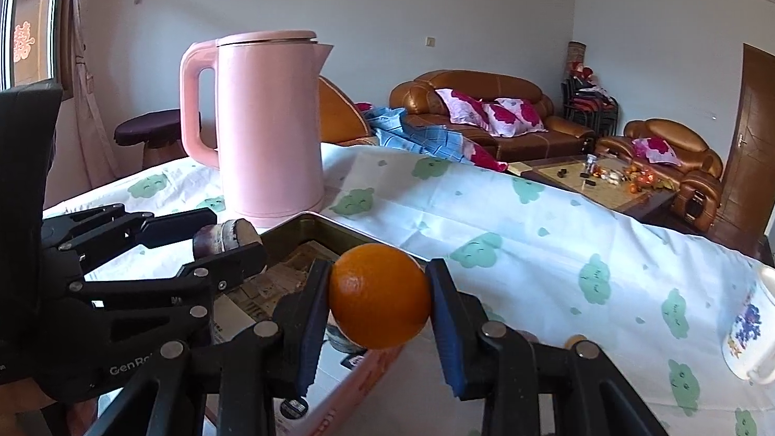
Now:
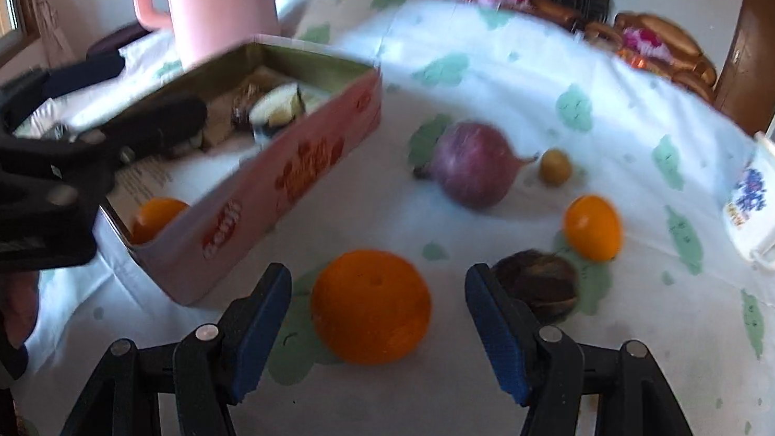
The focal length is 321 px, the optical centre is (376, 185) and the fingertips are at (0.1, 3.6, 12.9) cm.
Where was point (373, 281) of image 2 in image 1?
out of view
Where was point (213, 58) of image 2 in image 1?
[270, 229]
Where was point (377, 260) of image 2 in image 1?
out of view
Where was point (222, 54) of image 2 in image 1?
[278, 226]
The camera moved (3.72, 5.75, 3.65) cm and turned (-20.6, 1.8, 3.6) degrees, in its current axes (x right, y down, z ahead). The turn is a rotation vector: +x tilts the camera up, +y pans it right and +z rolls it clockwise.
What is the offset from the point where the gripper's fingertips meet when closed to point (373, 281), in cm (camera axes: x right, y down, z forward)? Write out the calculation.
Same point in image 1: out of view, so can't triangulate
Depth ≈ 10.1 cm
Right of the camera = (x − centre x) × depth / focal length = (373 − 376) × 10.1 / 321 = -0.1 cm
Down from the camera = (y − centre y) × depth / focal length = (281 − 185) × 10.1 / 321 = 3.0 cm
Offset = (right, down, depth) − fingertips = (-0.1, 3.0, 10.1) − (0.1, 3.6, 12.9) = (-0.2, -0.6, -2.8) cm
Would the fingertips close on that exact spot? maybe
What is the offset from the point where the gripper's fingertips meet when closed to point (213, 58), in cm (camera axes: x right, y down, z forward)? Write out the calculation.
Same point in image 1: (270, 229)
Lens distortion: too large to triangulate
Depth ≈ 23.7 cm
Right of the camera ≈ -14.1 cm
Down from the camera ≈ -11.0 cm
Offset = (right, down, depth) − fingertips = (-14.1, -11.0, 23.7) − (0.1, 3.6, 12.9) = (-14.2, -14.6, 10.8) cm
Would the fingertips close on that exact spot? no
